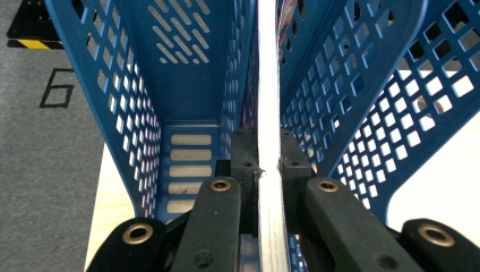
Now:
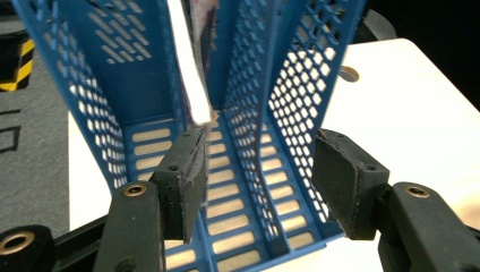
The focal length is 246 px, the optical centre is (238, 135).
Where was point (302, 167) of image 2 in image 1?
hidden
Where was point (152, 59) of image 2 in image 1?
[209, 64]
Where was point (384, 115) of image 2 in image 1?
[467, 168]
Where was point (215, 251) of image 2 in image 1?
out of view
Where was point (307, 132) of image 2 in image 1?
[374, 183]
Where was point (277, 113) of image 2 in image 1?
hidden
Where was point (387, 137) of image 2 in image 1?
[466, 198]
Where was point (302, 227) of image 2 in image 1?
out of view
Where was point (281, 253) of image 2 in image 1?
out of view
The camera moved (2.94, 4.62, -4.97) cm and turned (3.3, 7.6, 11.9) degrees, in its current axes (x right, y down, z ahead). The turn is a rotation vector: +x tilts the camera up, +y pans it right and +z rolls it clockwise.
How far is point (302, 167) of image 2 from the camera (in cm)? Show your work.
In image 1: hidden, so can't triangulate
Depth by eye ~ 36.8 cm
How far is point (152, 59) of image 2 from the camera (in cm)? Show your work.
In image 1: (209, 64)
Lens distortion: small
Without the rotation = (209, 64) rotated by (-3.3, -7.6, -11.9) degrees = (163, 88)
Shift in y = 88 - 59 = 29 px
Pixels from centre = 88 - 135 = -47 px
Depth = (focal length * move down - pixels from centre * move ahead) / shift = (246 * 4.62 - (-47) * (-4.97)) / 29 = (1136.52 - 233.59) / 29 = 902.93 / 29 = 31.1 cm
